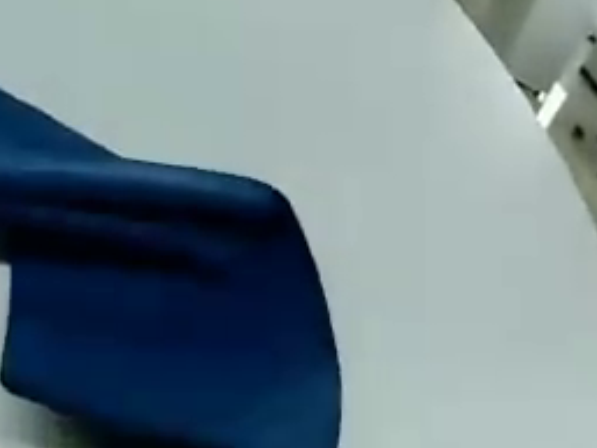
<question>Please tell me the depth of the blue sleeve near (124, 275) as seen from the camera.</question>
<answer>0.142 metres</answer>
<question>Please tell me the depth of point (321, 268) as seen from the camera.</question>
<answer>0.173 metres</answer>
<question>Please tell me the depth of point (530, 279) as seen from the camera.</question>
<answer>0.207 metres</answer>
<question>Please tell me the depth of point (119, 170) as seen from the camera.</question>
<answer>0.151 metres</answer>
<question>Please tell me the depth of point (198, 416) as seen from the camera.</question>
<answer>0.114 metres</answer>
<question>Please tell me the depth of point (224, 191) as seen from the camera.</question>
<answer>0.162 metres</answer>
